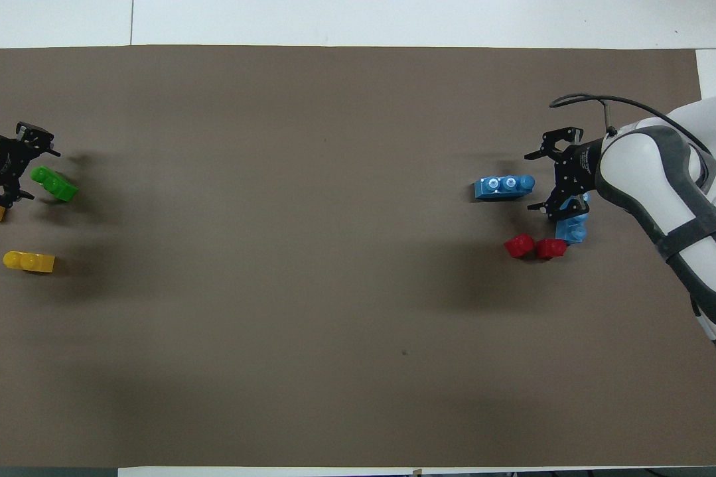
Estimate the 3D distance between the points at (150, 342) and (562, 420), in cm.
75.9
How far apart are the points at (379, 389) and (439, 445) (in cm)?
14.4
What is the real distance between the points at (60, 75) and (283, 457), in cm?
84.2
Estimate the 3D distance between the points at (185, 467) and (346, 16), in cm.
91.1
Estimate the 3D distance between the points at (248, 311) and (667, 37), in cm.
98.7
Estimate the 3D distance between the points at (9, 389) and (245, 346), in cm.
42.7
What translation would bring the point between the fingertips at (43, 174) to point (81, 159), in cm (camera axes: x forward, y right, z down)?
2.6, 5.7, -3.2
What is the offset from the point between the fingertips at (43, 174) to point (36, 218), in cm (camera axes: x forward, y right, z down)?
1.0, -2.0, 8.3
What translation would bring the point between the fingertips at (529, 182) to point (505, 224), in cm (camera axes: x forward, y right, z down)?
3.2, -3.0, 7.5
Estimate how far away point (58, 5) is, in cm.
91.7
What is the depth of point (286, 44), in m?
0.90
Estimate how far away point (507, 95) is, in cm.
88.8
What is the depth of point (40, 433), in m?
0.81
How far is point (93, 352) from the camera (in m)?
0.83
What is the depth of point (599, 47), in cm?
89.7
